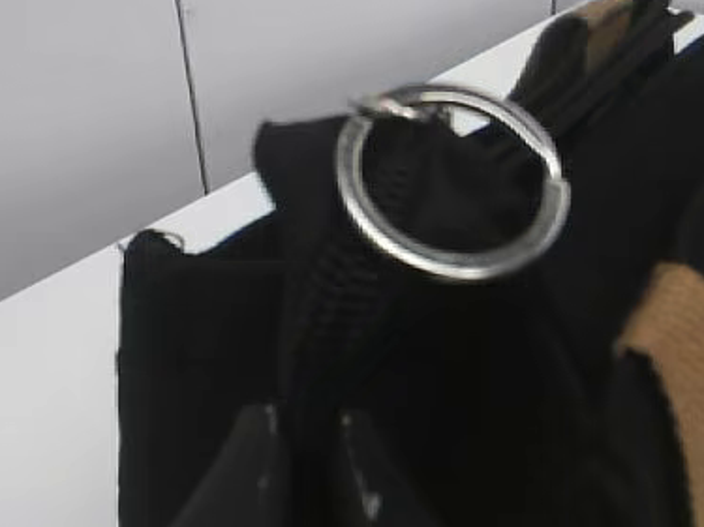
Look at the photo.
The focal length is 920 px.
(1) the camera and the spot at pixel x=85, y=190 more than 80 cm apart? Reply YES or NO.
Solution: NO
